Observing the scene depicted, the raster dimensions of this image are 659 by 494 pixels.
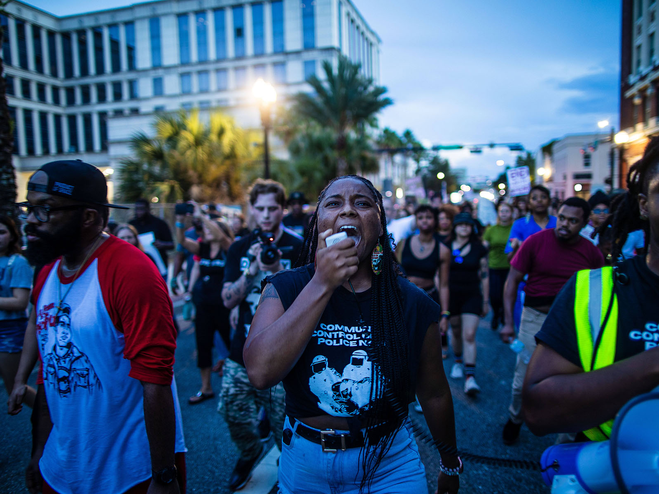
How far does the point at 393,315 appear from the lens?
1727 mm

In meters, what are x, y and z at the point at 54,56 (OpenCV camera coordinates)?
(-33.42, -23.20, 51.13)

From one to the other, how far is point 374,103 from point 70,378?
72.6ft

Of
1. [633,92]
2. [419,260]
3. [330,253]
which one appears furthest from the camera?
[633,92]

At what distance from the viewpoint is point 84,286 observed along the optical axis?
1949mm

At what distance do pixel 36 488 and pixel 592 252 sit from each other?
4.45 m

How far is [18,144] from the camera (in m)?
47.4

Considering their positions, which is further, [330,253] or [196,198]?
[196,198]

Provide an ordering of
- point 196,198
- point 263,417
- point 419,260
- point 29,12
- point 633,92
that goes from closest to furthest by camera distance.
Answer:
point 263,417 → point 419,260 → point 196,198 → point 633,92 → point 29,12

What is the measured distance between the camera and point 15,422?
14.3 feet

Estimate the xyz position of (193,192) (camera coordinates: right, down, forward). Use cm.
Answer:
(-624, -251, 1918)

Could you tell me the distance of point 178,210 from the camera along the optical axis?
5567 millimetres

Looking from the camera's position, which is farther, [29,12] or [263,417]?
[29,12]

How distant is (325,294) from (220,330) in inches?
157

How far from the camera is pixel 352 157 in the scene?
80.8ft

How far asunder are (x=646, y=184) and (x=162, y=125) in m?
20.9

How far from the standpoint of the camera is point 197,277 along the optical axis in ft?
17.8

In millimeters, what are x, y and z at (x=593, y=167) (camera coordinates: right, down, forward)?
(28348, -8517, 43970)

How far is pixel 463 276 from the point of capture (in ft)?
18.2

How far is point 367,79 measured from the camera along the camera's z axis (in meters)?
22.7

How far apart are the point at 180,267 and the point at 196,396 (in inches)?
128

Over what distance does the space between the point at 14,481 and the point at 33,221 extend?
2679mm

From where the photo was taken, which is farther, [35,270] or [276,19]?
[276,19]
